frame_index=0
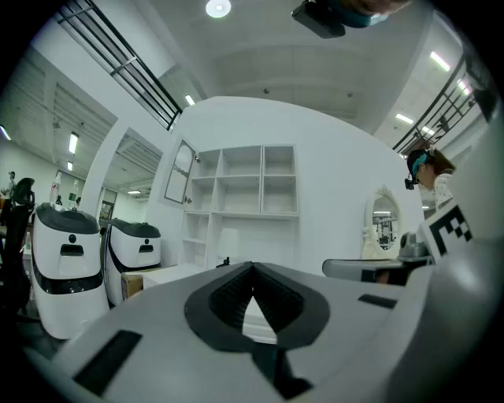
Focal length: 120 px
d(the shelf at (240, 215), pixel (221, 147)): 3.3 ft
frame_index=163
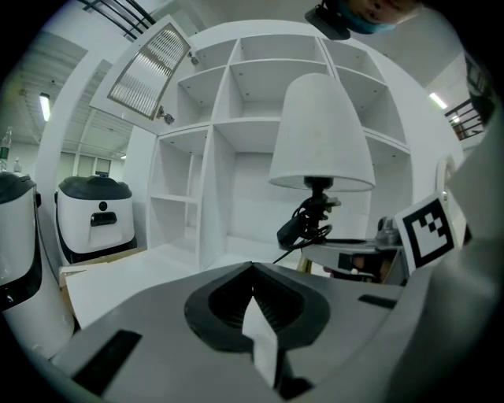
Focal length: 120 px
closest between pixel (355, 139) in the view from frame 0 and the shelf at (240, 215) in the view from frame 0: the shelf at (240, 215) in the view from frame 0
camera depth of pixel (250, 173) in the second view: 1.8 ft
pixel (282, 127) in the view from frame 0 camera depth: 4.4 ft
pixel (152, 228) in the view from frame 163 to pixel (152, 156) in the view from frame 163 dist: 1.0 ft
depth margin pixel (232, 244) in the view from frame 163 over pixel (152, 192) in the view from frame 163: 0.5 ft
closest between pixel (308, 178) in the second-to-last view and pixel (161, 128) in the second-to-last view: pixel (308, 178) in the second-to-last view
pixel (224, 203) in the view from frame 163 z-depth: 1.6 ft
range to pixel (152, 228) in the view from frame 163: 1.4 ft
